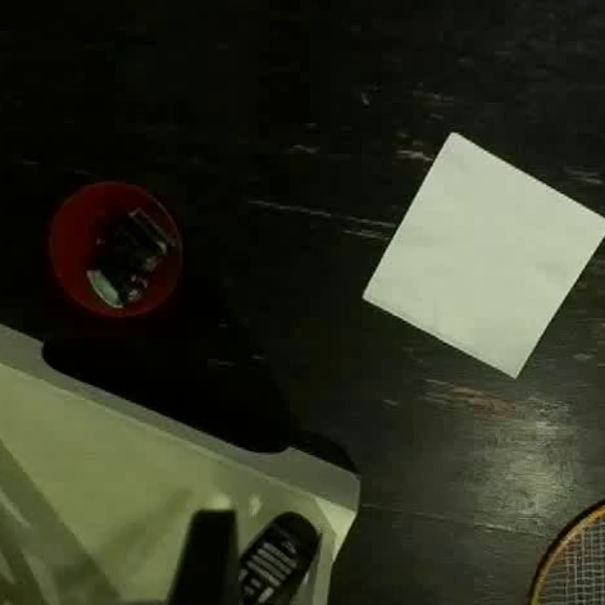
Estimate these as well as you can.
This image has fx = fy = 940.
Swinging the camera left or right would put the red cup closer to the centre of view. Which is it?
Left

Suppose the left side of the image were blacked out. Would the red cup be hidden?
Yes

